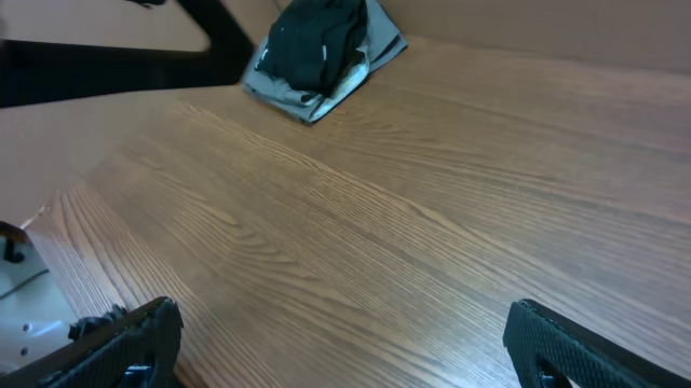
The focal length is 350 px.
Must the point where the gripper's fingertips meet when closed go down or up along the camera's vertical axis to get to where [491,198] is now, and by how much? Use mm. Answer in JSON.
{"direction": "up", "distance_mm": 26}

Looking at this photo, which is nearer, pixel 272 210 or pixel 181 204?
pixel 272 210

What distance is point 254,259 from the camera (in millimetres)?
519

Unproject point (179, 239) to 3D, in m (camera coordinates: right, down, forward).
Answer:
(-0.273, 0.080, 0.586)

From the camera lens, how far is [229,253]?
0.54 m

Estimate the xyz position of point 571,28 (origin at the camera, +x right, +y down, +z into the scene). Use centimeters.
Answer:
(36.2, -25.9, 54.7)

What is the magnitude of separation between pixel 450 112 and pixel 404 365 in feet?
1.31

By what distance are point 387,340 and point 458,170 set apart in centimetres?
25.8

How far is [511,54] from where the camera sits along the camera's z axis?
62.9 cm

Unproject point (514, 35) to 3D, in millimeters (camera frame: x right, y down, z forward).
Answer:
(303, -278, 611)

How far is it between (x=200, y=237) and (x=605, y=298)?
21.73 inches

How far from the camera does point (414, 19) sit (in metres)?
0.72

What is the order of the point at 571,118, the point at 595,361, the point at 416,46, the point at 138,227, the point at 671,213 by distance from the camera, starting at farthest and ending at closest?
the point at 416,46
the point at 138,227
the point at 571,118
the point at 671,213
the point at 595,361

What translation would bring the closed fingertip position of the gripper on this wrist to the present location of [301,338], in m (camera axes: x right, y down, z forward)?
(-0.050, 0.145, 0.334)

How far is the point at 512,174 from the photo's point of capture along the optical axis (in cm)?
48.2

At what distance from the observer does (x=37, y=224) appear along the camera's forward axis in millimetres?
724

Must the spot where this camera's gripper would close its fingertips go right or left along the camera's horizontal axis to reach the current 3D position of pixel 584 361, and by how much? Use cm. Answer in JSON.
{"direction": "right", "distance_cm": 4.7}

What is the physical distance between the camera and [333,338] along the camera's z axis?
0.42 meters

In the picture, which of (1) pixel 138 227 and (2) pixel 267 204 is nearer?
(2) pixel 267 204

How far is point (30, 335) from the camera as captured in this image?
0.28 meters

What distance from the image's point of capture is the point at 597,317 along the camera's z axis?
1.169ft

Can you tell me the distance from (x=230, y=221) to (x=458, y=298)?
0.37 meters

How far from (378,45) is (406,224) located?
1.304 feet

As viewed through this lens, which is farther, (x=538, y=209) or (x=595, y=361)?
(x=538, y=209)

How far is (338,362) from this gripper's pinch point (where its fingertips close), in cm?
34.6

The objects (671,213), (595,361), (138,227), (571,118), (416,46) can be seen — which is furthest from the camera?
(416,46)

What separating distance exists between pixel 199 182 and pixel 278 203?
0.19m
